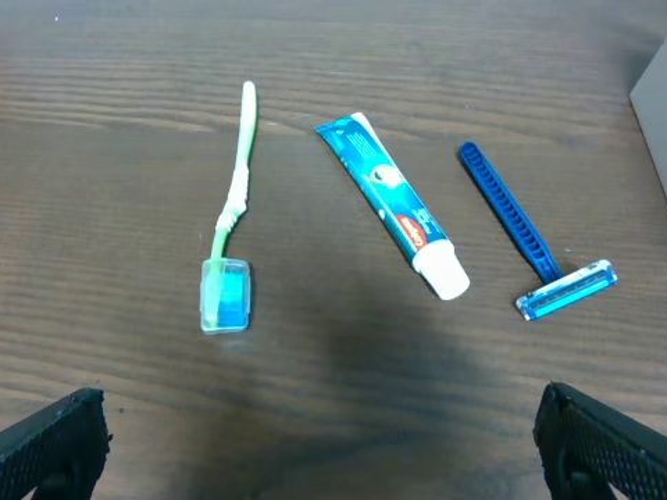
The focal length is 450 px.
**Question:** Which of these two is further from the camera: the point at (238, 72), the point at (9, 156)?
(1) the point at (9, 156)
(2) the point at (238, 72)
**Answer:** 2

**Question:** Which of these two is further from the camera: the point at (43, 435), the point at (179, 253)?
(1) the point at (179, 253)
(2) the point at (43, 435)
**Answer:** 1

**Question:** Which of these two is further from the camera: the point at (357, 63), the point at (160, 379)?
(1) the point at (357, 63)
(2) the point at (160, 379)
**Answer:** 1

